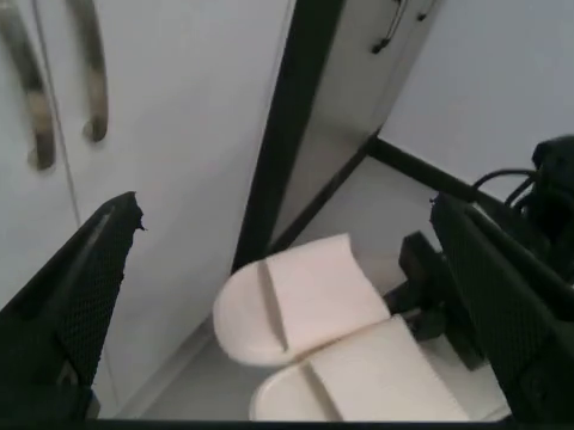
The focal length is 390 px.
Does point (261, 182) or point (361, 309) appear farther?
point (261, 182)

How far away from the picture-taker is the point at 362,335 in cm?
31.5

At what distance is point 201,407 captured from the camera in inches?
28.37

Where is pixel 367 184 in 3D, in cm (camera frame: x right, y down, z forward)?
(26.3, -10.2, 133.2)

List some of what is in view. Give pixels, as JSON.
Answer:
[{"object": "handles", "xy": [93, 79]}]

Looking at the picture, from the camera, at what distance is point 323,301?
0.33 m

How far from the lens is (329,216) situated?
1184mm

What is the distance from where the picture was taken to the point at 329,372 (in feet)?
0.98

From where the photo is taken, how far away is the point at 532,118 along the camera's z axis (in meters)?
1.11

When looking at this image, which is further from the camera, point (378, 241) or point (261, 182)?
point (378, 241)

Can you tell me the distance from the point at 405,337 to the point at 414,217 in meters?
1.02

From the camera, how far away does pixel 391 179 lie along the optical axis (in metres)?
1.39

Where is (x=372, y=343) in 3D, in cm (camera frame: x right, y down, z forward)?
(6.6, 10.1, 31.1)

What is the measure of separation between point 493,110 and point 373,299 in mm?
1024

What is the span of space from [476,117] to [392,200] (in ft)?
1.11

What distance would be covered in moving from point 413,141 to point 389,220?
0.910 ft

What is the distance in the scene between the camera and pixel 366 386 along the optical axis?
0.967 ft
